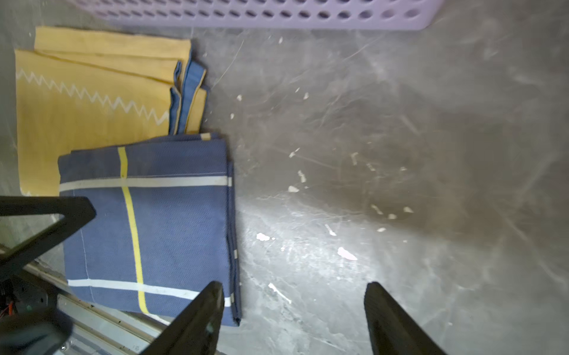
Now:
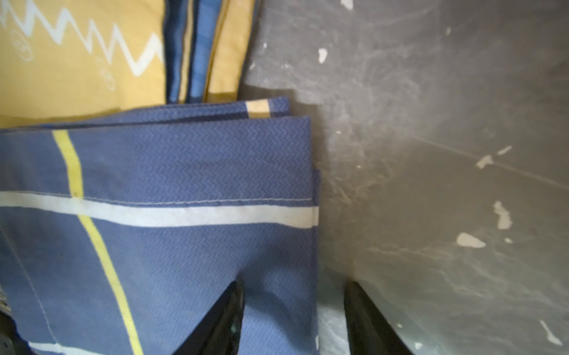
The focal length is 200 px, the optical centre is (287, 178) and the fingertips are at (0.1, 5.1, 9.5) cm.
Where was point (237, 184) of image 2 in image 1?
[195, 167]
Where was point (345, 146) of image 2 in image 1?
[242, 151]
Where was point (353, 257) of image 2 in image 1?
[250, 203]
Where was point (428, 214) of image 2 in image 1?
[276, 178]
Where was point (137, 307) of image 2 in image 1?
[143, 238]
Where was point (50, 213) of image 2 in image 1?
[107, 188]
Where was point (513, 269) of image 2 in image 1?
[310, 200]
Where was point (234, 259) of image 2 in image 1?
[192, 204]
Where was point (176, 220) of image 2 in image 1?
[168, 183]
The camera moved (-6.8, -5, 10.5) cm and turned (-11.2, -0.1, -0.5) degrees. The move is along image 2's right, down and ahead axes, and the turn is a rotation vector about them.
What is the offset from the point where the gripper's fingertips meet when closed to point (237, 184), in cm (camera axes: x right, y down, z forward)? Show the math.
Match in image 1: (195, 167)
Lens distortion: small
Without the rotation = (195, 167) rotated by (11.2, 0.1, 0.5) degrees = (193, 126)
Disparity in y = 126 - 184 = -58 px
Pixels from centre = 126 - 178 = -52 px
Depth = (focal length * move down - pixels from centre * move ahead) / disparity = (200 * (-5) - (-52) * 10.5) / (-58) = (-1000 - (-546)) / (-58) = -454 / (-58) = 7.8 cm
Right of the camera = (x - centre x) * depth / focal length = (237 - 287) * 7.8 / 200 = -1.9 cm
Down from the camera = (y - centre y) * depth / focal length = (184 - 178) * 7.8 / 200 = 0.2 cm
Offset = (right, down, depth) - fingertips = (-1.9, 0.2, 7.8) - (0.1, 5.1, 9.5) = (-2.0, -4.9, -1.7) cm
Is that point where the fingertips would close? no
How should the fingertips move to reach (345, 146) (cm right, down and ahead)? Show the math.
Match in image 1: (242, 151)
Lens distortion: small
Without the rotation = (242, 151) rotated by (11.2, 0.1, 0.5) degrees = (241, 109)
Disparity in x = 241 - 345 = -104 px
Pixels from centre = 241 - 287 = -46 px
Depth = (focal length * move right - pixels from centre * move ahead) / disparity = (200 * (-6.8) - (-46) * 10.5) / (-104) = (-1360 - (-483)) / (-104) = -877 / (-104) = 8.4 cm
Right of the camera = (x - centre x) * depth / focal length = (345 - 287) * 8.4 / 200 = 2.4 cm
Down from the camera = (y - centre y) * depth / focal length = (146 - 178) * 8.4 / 200 = -1.3 cm
Offset = (right, down, depth) - fingertips = (2.4, -1.3, 8.4) - (0.1, 5.1, 9.5) = (2.3, -6.4, -1.1) cm
Is that point where the fingertips would close? no
